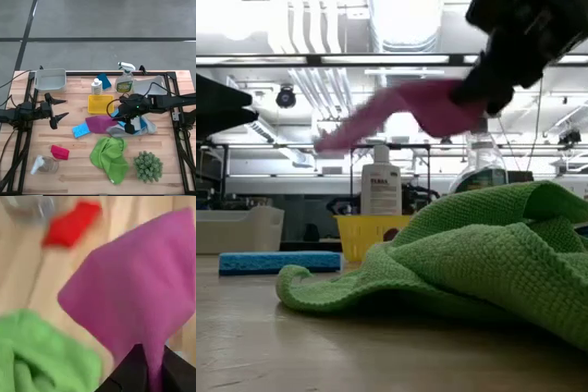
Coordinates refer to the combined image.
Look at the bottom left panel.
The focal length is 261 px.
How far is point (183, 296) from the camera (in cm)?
11.7
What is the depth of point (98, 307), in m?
0.126
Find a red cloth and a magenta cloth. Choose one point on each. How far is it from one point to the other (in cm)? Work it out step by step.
Red cloth: at (71, 221), depth ≈ 40.5 cm
Magenta cloth: at (135, 292), depth ≈ 10.8 cm
Offset in the image plane ≈ 16.4 cm
Depth offset = 40.5 - 10.8 = 29.7 cm
Straight-line distance = √(offset in the image plane² + depth offset²) = √(16.4² + 29.7²) = 33.9 cm
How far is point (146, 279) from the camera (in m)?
0.110
